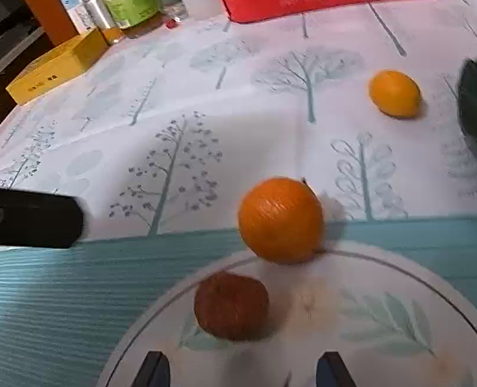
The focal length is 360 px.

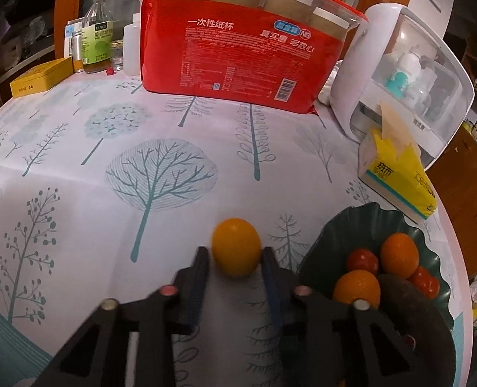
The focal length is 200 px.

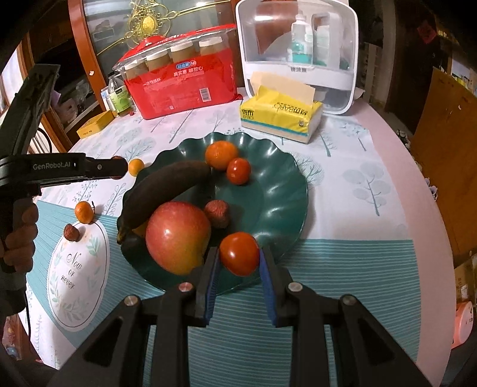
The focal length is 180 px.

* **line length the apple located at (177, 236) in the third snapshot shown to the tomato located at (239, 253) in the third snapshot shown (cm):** 5.4
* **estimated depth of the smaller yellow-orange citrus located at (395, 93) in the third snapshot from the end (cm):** 20.8
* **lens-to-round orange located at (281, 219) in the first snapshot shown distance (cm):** 15.1
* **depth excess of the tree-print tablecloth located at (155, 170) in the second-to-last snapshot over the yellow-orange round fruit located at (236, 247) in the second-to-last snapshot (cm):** 5.3
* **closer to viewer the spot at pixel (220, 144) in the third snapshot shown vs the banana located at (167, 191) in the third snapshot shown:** banana located at (167, 191) in the third snapshot shown
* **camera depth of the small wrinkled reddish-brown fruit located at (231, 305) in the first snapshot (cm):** 13.5
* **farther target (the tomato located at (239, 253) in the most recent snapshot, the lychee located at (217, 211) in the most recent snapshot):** lychee
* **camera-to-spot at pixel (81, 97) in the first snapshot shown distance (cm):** 44.6
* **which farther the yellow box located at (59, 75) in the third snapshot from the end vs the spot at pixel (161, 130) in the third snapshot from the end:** yellow box located at (59, 75) in the third snapshot from the end
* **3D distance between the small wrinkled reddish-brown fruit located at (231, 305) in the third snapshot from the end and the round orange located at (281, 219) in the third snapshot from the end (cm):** 4.2
